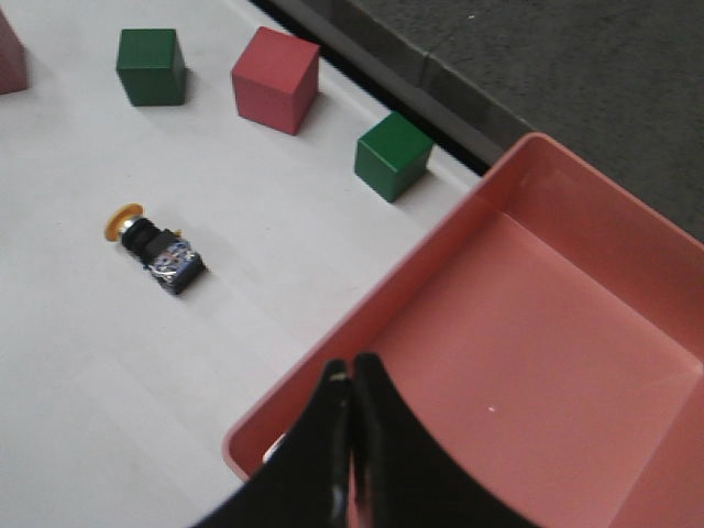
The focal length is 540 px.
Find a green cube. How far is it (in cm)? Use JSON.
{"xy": [150, 59], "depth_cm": 48.5}
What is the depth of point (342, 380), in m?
0.100
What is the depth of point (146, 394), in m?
0.410
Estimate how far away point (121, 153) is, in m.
0.500
